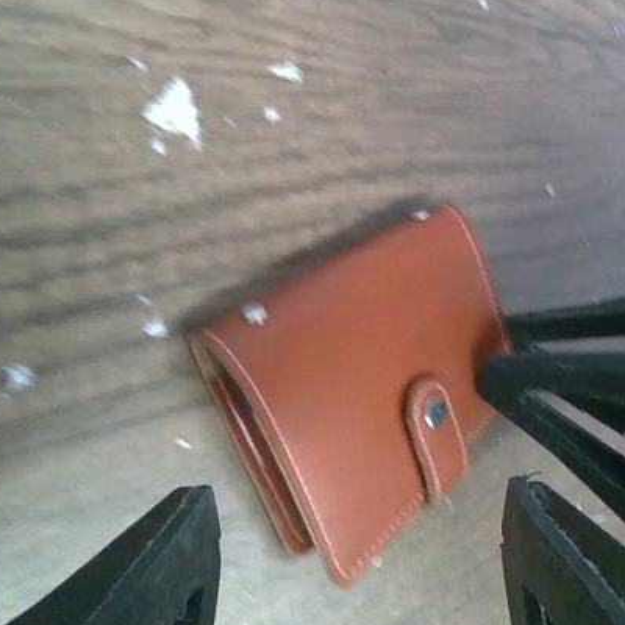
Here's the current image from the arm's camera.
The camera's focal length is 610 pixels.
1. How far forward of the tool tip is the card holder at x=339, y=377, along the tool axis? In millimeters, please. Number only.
72
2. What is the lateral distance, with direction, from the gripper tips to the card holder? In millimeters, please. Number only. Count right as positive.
-6
